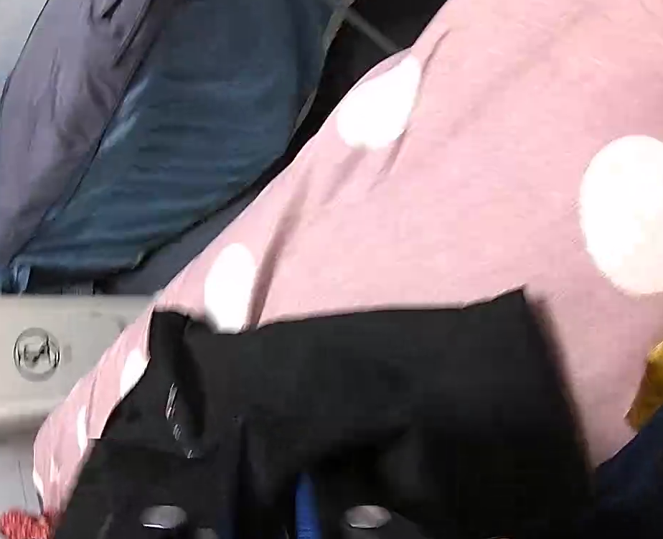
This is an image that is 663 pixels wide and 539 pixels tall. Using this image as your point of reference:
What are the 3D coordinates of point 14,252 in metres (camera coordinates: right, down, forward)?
(-1.054, -0.085, 1.211)

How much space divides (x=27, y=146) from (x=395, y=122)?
1.061 meters

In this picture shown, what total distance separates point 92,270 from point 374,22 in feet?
4.218

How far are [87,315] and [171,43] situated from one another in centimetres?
86.5

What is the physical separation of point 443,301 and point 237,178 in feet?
3.150

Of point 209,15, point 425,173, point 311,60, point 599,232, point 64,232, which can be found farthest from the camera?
point 64,232

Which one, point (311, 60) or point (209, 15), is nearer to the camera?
point (209, 15)

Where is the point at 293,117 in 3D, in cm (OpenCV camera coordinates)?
(-7.2, -32.8, 91.1)

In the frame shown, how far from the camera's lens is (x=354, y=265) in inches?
10.40

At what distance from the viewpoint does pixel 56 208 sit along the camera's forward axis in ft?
3.441

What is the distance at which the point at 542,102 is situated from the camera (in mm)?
196

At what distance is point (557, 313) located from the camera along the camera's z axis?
187 millimetres

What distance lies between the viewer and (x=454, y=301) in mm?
223

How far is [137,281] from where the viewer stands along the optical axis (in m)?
1.508

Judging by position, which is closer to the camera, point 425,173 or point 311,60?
point 425,173

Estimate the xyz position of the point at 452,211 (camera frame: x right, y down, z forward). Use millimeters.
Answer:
(64, -31, 227)

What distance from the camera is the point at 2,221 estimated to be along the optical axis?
108.0 centimetres

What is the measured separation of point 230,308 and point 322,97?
69.5 cm

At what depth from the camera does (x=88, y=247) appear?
135.7 cm

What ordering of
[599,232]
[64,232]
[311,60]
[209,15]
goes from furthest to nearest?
[64,232] → [311,60] → [209,15] → [599,232]

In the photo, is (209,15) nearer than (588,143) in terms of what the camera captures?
No

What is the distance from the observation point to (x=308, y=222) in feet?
0.947

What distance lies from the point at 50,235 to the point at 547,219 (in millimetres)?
1402
